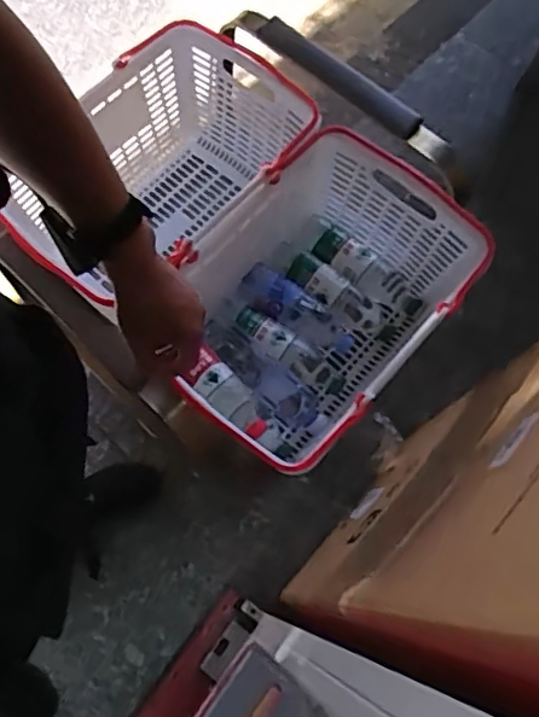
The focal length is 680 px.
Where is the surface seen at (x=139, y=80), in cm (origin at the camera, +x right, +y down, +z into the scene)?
(-19.4, -41.6, 98.4)

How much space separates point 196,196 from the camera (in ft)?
3.705

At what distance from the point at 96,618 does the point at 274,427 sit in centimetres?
63.9

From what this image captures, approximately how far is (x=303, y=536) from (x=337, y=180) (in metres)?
0.745

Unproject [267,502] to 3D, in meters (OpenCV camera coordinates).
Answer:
(-0.006, 0.297, 1.423)

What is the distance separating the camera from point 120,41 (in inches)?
69.53

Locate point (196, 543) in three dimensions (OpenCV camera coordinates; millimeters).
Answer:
(-148, 371, 1371)

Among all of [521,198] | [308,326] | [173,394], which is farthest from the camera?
[521,198]

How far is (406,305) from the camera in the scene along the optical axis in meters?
1.072

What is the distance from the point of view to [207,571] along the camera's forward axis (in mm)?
1359

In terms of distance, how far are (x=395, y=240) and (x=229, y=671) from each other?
741mm

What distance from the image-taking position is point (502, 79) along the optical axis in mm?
1710

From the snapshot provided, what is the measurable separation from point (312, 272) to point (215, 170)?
10.28 inches

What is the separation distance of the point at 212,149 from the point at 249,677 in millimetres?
876

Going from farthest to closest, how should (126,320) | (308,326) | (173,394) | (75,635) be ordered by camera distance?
(75,635), (308,326), (173,394), (126,320)

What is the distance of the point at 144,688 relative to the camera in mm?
1305

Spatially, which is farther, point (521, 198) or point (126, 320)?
point (521, 198)

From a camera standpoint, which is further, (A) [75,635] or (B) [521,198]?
(B) [521,198]

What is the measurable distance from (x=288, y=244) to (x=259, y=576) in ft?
2.217

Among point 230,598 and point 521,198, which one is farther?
point 521,198

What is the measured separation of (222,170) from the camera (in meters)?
1.139

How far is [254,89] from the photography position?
3.241 feet

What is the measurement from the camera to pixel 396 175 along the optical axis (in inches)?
36.89
